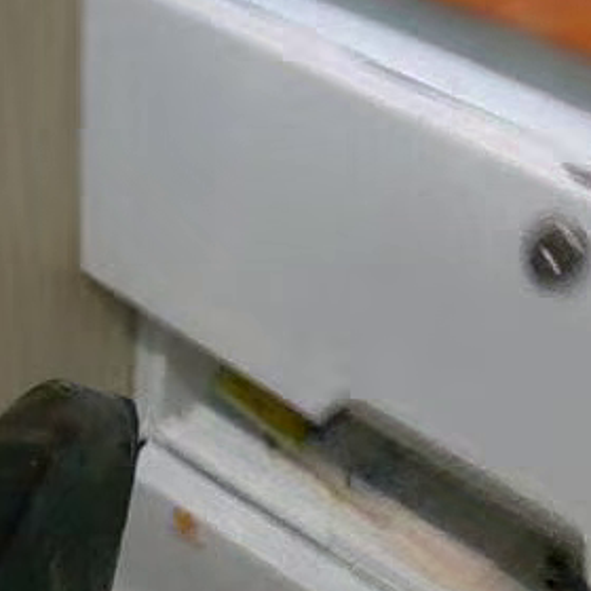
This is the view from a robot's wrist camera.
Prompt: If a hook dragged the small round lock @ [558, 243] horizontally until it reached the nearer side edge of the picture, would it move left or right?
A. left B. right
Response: B.

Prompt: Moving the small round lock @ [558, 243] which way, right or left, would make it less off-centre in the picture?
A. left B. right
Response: A.

